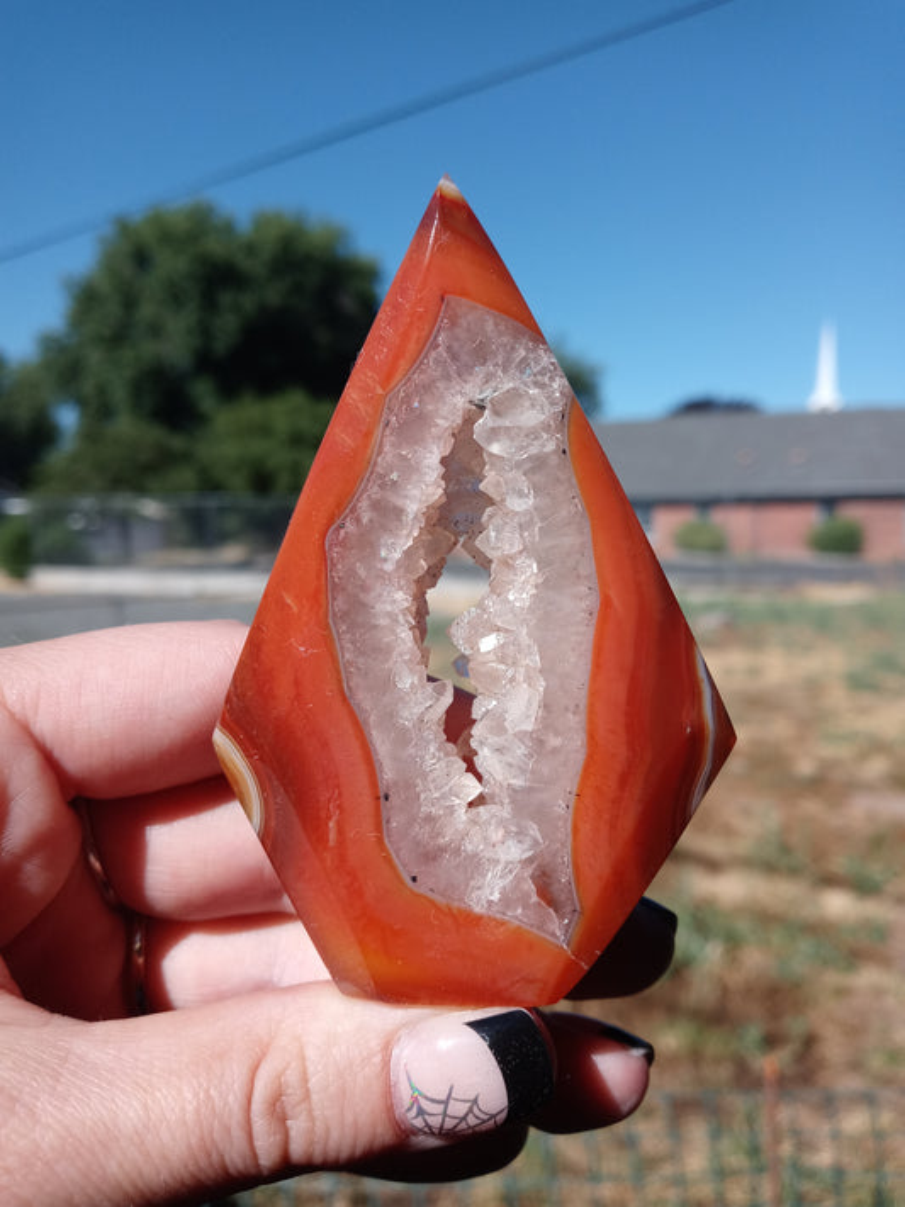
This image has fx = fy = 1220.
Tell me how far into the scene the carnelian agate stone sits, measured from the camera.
Around 0.142 metres.
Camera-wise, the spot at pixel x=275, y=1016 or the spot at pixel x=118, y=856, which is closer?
The spot at pixel x=275, y=1016.
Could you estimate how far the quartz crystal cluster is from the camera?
Around 0.144 metres.
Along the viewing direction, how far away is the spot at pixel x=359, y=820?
Around 0.142 metres.
